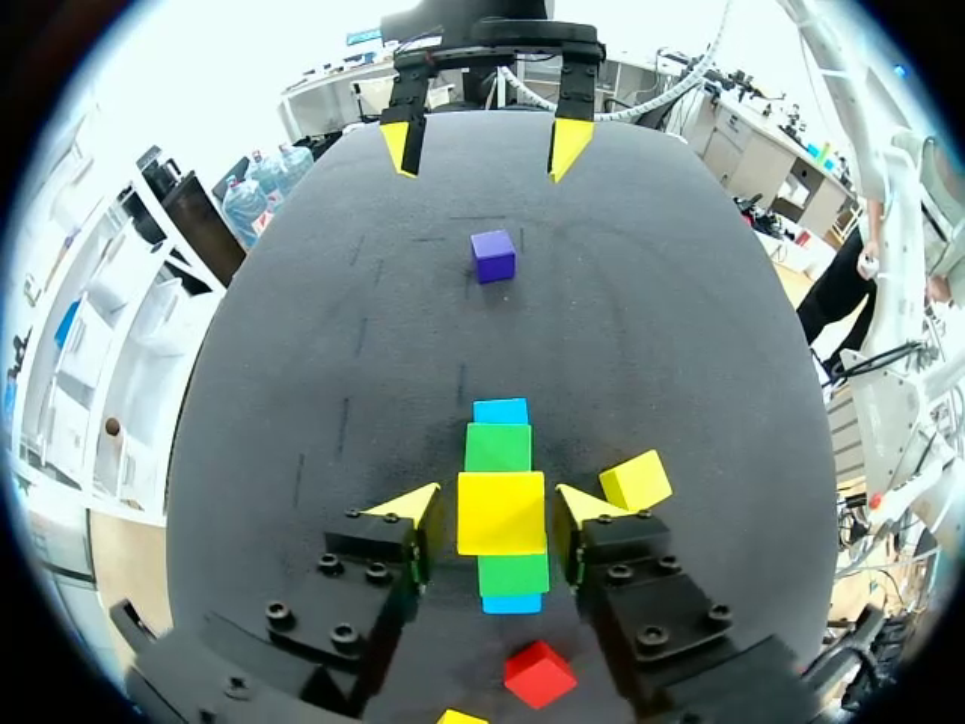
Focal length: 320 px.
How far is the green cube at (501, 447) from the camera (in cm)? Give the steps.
Physical span ≈ 2.9 cm
Edges: (466, 447), (529, 447)
Span in the image = 529 − 466 = 63 px
Distance from the camera = focal length × physical span ÷ span in the image = 320 × 2.9 ÷ 63 = 14.7 cm
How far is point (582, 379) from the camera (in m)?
0.221
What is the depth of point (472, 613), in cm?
15.3
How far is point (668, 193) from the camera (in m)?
0.333
